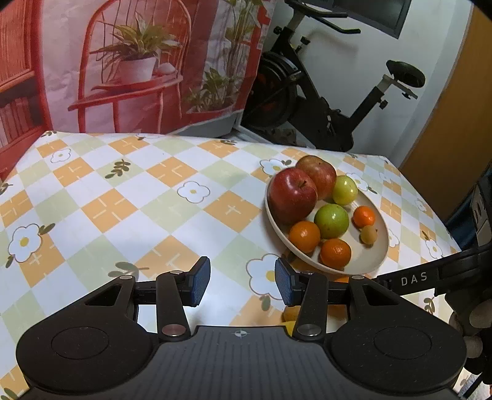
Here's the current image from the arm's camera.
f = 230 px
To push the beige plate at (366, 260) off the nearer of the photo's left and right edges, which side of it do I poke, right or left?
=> Left.
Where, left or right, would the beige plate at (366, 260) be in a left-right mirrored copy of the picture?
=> Left.
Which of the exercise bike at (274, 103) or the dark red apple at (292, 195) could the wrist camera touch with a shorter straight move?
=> The dark red apple.
